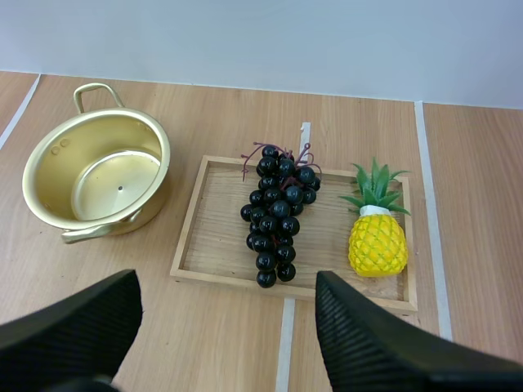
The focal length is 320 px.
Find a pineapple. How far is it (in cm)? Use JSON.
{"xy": [378, 253], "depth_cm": 30.4}
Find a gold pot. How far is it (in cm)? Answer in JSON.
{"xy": [95, 180], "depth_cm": 41.9}
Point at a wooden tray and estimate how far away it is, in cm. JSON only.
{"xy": [213, 255], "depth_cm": 36.7}
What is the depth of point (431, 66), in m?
0.417
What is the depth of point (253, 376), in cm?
31.6
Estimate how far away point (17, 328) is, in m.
0.069
